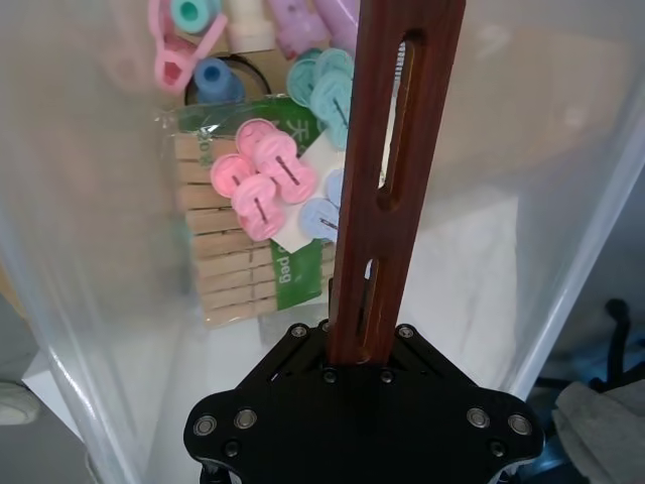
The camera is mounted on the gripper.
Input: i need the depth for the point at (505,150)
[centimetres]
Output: 41.5 centimetres
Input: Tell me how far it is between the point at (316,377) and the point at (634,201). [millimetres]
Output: 1496 millimetres
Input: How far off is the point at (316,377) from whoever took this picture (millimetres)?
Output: 124 millimetres
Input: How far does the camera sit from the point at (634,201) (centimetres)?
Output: 123.3 centimetres
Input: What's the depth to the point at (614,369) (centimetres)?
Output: 143.4 centimetres
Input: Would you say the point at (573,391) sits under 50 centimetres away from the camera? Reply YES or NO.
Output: NO
